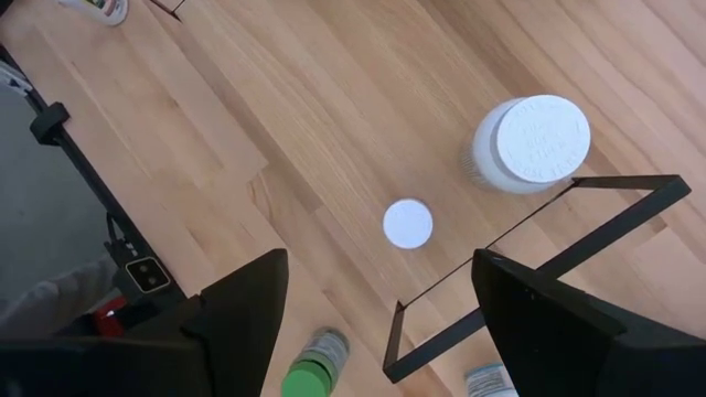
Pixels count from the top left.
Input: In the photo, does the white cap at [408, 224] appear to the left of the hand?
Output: no
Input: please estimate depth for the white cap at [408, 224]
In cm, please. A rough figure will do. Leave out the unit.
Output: 28
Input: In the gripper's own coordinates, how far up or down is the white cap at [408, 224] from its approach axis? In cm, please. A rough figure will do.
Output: down: 6
